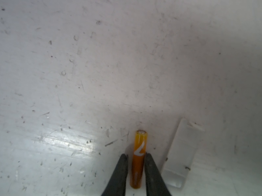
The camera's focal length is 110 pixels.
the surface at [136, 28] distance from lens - 9.2 cm.
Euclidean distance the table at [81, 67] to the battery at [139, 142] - 7.4 cm.
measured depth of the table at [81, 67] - 9.1 cm.
